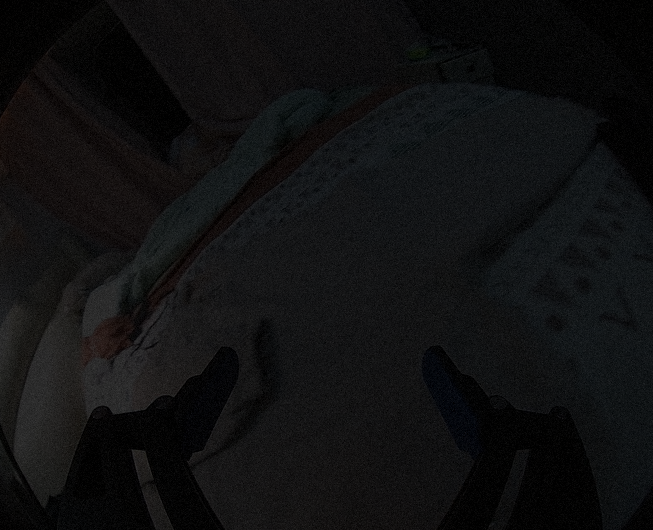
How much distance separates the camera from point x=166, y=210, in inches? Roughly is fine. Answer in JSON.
{"estimate_in": 41}

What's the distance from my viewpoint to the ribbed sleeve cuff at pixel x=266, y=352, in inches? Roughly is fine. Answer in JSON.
{"estimate_in": 11}

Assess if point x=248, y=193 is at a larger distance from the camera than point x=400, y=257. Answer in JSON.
{"estimate": true}

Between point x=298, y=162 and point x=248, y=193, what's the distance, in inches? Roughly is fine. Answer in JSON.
{"estimate_in": 7}

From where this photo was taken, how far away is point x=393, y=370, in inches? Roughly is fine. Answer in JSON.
{"estimate_in": 7}

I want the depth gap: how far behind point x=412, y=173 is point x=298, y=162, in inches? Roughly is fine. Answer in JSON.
{"estimate_in": 11}

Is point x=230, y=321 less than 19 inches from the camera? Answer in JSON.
{"estimate": true}

